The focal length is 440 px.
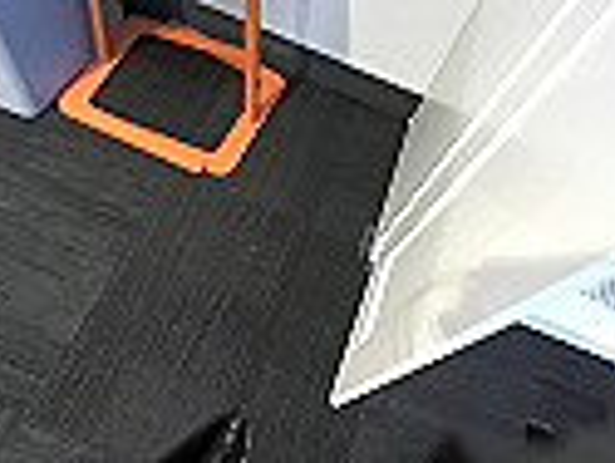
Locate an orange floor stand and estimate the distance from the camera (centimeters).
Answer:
(174, 105), 121.1 centimeters

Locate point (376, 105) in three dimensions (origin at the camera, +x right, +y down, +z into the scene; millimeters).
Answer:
(217, -396, 1403)

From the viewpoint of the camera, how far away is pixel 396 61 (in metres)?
1.276

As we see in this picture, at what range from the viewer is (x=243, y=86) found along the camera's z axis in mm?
1301

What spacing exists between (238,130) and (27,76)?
506 millimetres

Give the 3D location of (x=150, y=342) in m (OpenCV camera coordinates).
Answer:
(-0.333, 0.234, 0.923)

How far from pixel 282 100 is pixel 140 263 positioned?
2.111ft

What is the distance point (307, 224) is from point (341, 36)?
0.556 meters

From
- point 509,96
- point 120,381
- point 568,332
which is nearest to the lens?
point 509,96

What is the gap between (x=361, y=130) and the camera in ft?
4.394

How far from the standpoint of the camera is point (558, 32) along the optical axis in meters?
0.568

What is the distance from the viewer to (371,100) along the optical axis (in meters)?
1.392

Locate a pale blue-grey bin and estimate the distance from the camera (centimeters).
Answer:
(7, 56), 94.2 centimeters

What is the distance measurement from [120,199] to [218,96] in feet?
1.376

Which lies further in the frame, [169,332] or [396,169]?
[396,169]

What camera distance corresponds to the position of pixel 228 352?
947 millimetres

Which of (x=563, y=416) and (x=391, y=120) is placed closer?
(x=563, y=416)

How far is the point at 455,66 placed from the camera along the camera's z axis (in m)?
1.078

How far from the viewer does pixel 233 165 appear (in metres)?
1.164
